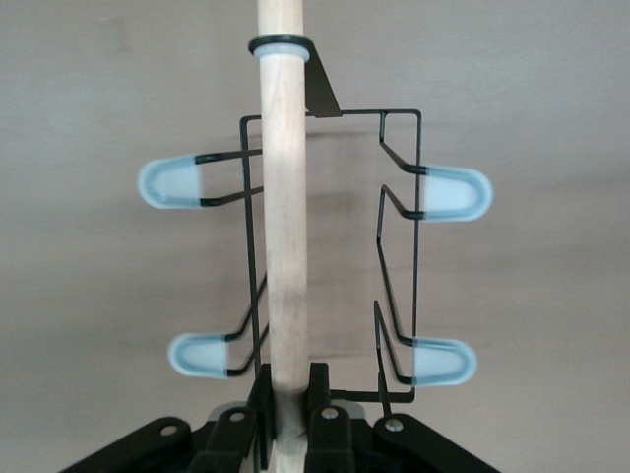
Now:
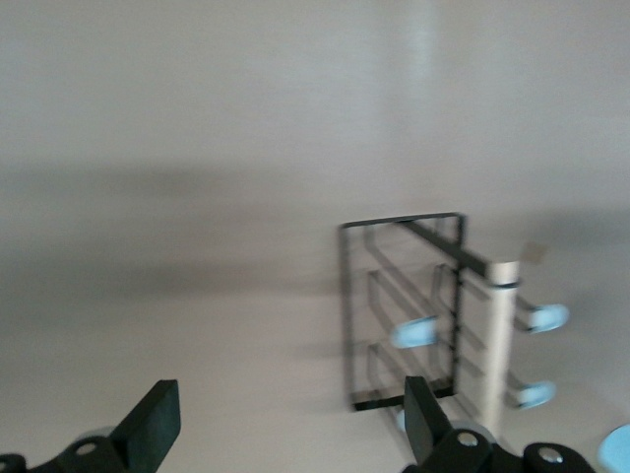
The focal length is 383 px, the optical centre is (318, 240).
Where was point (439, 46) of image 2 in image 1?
out of view
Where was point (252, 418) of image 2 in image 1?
[484, 377]
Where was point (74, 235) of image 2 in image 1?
[329, 194]
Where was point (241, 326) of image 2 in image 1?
[479, 280]
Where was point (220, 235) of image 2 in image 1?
hidden
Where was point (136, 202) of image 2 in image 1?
[387, 158]
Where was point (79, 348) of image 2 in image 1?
[326, 305]
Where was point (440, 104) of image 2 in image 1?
out of view
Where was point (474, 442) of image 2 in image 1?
on the gripper
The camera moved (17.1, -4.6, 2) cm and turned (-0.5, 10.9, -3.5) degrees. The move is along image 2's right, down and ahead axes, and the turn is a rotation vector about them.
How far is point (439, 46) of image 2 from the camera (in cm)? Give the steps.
Match in image 1: out of view, so can't triangulate
Depth ≈ 35.9 cm
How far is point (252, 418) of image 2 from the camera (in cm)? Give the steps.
Match in image 1: (484, 377)
Lens distortion: small
Without the rotation = (484, 377) rotated by (0.5, -10.9, 3.5) degrees = (395, 373)
Shift in x = 395 − 252 = 143 px
Pixels from centre = 395 − 318 = 77 px
Depth = (focal length × move right − pixels from centre × move ahead) / shift = (383 × 17.1 − 77 × 2) / 143 = (6549.3 − 154) / 143 = 6395.3 / 143 = 44.7 cm
